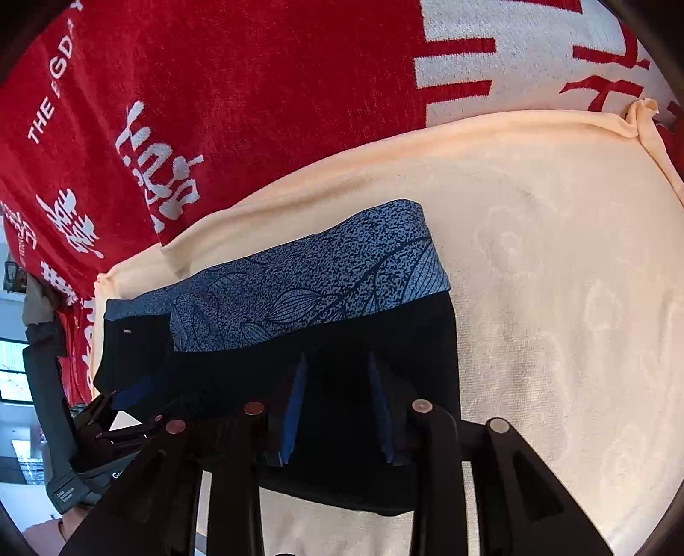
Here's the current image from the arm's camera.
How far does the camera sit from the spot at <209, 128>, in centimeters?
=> 15.0 centimeters
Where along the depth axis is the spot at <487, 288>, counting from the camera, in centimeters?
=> 12.8 centimeters
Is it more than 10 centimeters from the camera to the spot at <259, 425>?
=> No
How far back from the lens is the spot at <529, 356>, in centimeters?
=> 10.7 centimeters
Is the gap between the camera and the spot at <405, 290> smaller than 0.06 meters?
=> No
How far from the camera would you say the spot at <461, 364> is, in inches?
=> 4.9 inches
